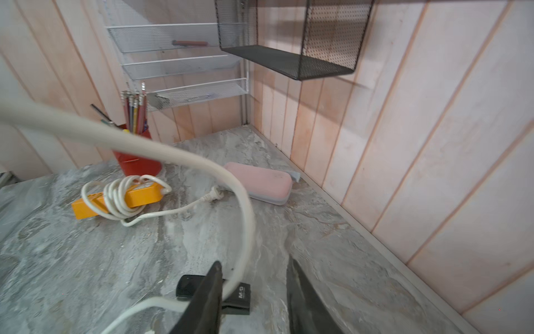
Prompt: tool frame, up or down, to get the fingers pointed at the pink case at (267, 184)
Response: down

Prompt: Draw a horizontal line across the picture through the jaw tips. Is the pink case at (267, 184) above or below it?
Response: above

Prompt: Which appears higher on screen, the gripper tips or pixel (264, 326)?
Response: the gripper tips

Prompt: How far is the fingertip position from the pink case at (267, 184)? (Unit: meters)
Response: 0.316 m

